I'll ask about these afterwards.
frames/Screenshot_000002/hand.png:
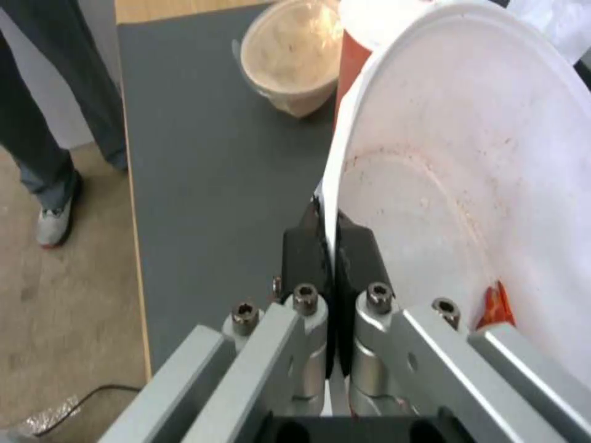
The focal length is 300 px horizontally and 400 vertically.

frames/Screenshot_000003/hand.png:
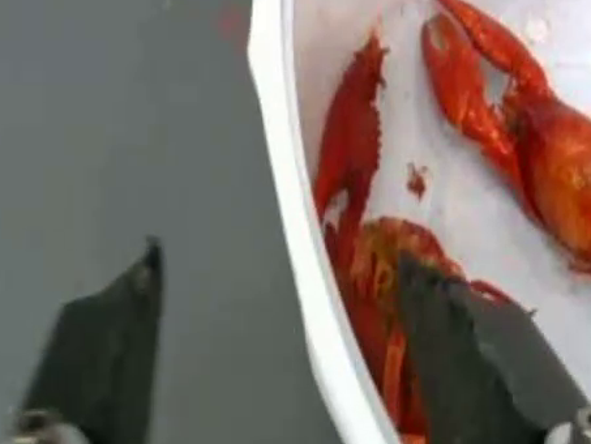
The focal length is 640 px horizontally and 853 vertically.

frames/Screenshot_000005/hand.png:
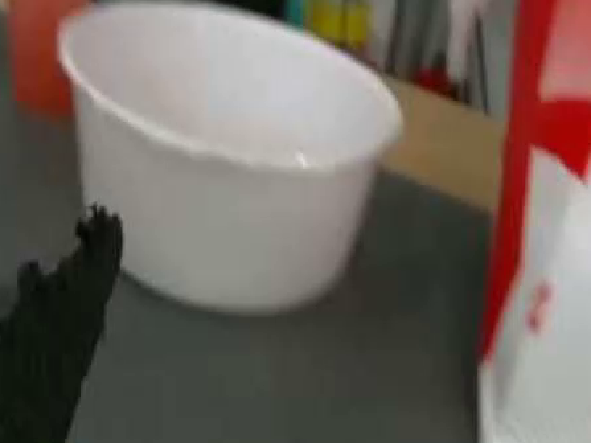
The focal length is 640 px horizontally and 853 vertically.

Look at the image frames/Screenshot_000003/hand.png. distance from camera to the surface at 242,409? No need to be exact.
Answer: Approx. 18 cm.
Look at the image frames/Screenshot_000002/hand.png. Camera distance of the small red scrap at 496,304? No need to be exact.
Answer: Approx. 20 cm.
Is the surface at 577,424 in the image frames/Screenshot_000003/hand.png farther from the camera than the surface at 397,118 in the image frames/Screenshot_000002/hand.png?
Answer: No.
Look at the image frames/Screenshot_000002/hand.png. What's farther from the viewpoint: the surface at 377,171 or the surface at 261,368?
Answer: The surface at 377,171.
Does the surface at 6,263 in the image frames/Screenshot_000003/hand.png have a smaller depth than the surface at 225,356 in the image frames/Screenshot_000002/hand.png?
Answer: No.
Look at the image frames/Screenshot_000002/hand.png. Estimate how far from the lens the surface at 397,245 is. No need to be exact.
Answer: Approx. 19 cm.
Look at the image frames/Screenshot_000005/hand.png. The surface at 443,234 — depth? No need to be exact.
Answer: Approx. 57 cm.
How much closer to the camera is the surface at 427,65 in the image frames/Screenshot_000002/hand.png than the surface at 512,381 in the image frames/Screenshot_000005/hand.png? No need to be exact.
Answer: 16 cm.
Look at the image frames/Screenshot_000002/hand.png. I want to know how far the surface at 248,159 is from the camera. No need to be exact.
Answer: Approx. 41 cm.
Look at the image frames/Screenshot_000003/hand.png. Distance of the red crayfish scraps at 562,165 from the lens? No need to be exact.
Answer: Approx. 19 cm.
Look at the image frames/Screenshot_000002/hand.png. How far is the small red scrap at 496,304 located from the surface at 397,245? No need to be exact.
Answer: Approx. 8 cm.
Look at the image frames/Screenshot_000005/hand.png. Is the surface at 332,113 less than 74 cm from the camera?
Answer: Yes.
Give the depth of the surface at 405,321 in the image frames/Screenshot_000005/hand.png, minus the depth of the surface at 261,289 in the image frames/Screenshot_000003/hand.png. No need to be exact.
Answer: 26 cm.
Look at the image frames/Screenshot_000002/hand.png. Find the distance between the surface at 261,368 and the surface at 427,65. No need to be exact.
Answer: Approx. 16 cm.
